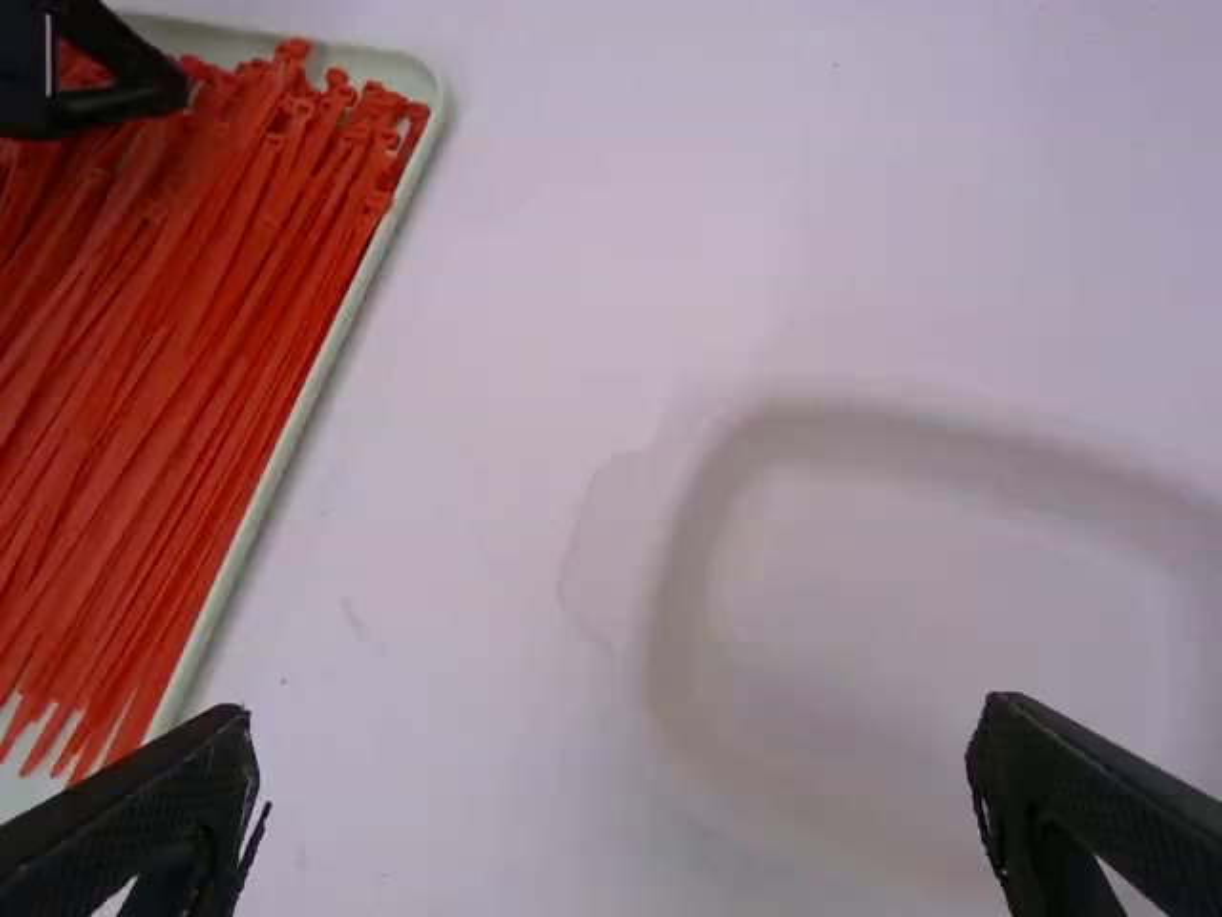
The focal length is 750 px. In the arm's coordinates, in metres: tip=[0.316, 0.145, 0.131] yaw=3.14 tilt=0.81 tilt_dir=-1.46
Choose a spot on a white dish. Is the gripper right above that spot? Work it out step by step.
White dish: pixel (867, 564)
Where the gripper would land: (675, 741)
Error right in the picture ≈ 0.067 m
Error up in the picture ≈ 0.057 m
Picture right, in the arm's axes = (cos(yaw), sin(yaw)) = (cos(3.14), sin(3.14)) = (-1.000, 0.002)
Picture up, in the arm's axes = (-sin(yaw), cos(yaw)) = (-0.002, -1.000)
Move = error right × picture right + error up × picture up = 0.067 × (-1.000, 0.002) + 0.057 × (-0.002, -1.000) = (-0.067, -0.057) m
Target = tip + move = (0.316, 0.145) + (-0.067, -0.057) = (0.249, 0.088) m
Distance to move = √((-0.067)² + (-0.057)²) = 0.088 m
Lined up (within 0.02 m)? 0.088 ≥ 0.02, so no
